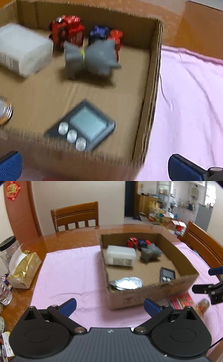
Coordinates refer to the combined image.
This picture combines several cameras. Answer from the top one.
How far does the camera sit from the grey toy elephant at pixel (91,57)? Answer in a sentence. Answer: The camera is separated from the grey toy elephant at pixel (91,57) by 28.8 centimetres.
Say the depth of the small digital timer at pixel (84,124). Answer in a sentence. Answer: Measured from the camera, the small digital timer at pixel (84,124) is 24.8 centimetres away.
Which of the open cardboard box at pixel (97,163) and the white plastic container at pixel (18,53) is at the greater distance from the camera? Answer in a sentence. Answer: Depth comparison of the open cardboard box at pixel (97,163) and the white plastic container at pixel (18,53): the farther is the white plastic container.
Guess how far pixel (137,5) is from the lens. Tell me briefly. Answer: Pixel (137,5) lies at roughly 51.3 centimetres from the camera.
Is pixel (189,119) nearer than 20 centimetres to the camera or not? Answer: no
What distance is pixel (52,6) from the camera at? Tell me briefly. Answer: The distance between the lens and pixel (52,6) is 34.9 centimetres.
